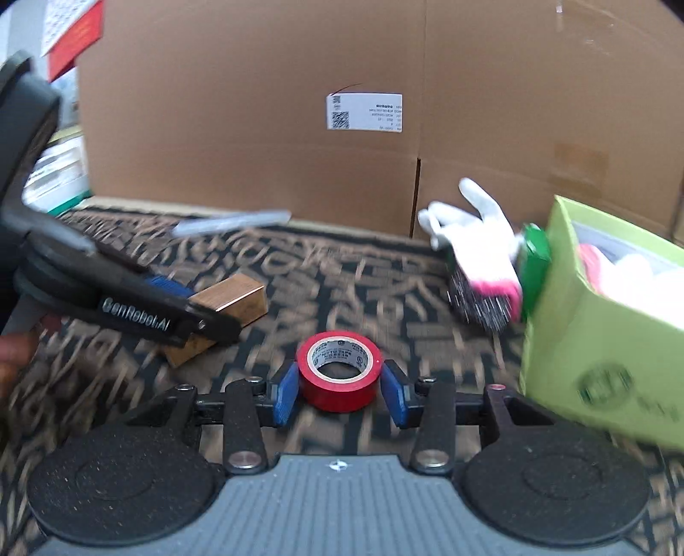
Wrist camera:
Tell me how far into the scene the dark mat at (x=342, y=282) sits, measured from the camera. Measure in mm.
~288 mm.
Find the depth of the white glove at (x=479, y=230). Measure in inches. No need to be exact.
~11 in.
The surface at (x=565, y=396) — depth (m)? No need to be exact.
~0.16 m.
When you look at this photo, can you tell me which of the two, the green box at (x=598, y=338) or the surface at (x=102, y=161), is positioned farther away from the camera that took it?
The surface at (x=102, y=161).
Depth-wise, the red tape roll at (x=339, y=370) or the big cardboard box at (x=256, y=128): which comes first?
The red tape roll.
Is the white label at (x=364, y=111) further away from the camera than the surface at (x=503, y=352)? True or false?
True.
